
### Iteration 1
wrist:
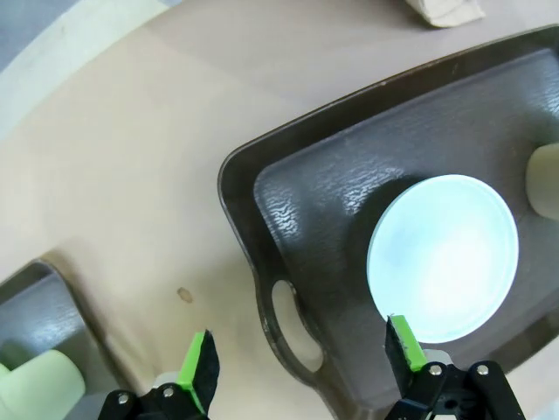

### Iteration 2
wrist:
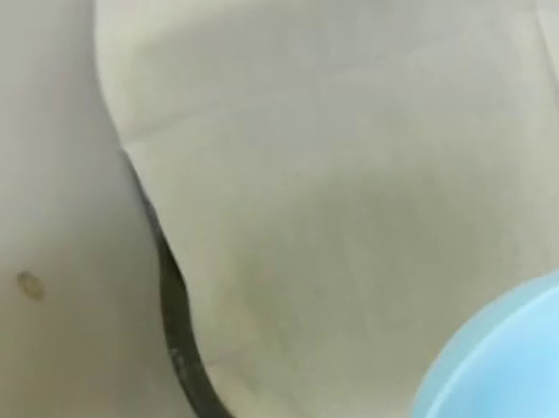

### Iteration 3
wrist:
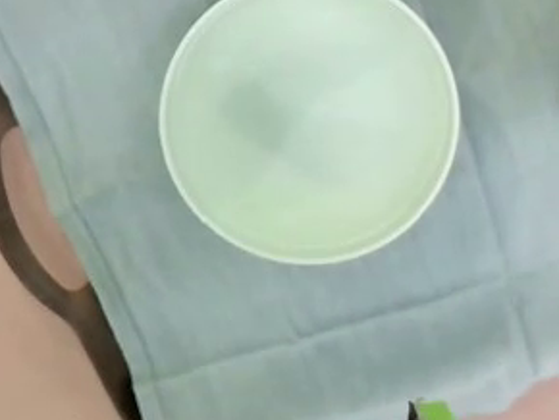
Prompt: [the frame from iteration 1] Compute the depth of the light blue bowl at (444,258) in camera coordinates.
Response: ~184 millimeters.

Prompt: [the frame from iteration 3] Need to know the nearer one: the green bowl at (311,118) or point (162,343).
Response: The green bowl at (311,118).

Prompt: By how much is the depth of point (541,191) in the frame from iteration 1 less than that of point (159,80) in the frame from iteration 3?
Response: 111 millimeters.

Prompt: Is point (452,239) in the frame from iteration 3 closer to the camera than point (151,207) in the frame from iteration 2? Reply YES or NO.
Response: NO.

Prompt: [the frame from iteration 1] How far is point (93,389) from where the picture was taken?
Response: ~278 millimeters.

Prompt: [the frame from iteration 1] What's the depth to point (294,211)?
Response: ~241 millimeters.

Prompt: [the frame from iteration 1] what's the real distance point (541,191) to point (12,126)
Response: ~527 millimeters.

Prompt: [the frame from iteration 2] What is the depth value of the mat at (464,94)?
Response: ~278 millimeters.

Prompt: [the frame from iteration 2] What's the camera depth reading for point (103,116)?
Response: ~278 millimeters.

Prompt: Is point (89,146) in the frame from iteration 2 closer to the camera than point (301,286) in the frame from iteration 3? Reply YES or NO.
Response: YES.

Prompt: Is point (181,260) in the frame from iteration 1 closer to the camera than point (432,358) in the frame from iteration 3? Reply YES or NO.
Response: YES.

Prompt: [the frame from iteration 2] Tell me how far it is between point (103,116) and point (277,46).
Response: ~84 millimeters.

